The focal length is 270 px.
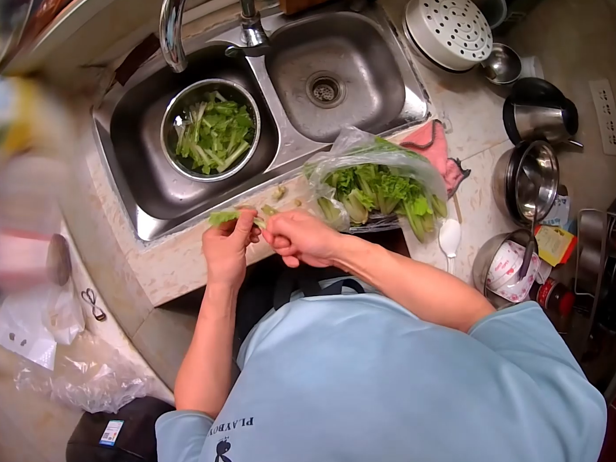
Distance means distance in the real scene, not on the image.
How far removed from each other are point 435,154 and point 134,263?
72.4 cm

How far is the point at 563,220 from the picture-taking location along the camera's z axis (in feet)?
1.584

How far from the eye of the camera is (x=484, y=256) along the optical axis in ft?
1.842

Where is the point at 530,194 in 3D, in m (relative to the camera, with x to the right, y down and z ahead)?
(0.573, -0.091, 0.520)

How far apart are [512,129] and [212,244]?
72.5cm

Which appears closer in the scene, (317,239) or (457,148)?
(317,239)

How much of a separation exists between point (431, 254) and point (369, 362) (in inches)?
16.96

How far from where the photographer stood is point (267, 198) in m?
0.514

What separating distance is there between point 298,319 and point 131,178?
659 mm

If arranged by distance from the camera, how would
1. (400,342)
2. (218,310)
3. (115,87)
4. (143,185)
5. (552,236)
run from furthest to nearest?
(143,185) > (552,236) > (115,87) > (218,310) > (400,342)

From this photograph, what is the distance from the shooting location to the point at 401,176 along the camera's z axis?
0.460 meters

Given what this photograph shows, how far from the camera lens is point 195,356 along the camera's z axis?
0.335 meters

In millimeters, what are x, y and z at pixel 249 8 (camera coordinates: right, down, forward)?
(-104, -374, 334)

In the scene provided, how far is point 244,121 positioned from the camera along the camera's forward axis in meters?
0.610

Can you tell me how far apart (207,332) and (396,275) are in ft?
0.920

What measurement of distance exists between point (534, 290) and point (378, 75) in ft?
2.632

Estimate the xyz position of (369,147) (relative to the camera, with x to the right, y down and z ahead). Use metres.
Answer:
(0.107, -0.145, 0.451)

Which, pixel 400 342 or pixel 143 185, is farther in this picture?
pixel 143 185

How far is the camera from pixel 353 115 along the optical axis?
25.94 inches

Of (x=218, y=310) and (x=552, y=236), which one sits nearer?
(x=218, y=310)

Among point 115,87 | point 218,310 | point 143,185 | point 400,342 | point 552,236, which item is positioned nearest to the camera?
point 400,342

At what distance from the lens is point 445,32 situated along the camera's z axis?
1.194 ft

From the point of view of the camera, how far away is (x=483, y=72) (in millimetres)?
477
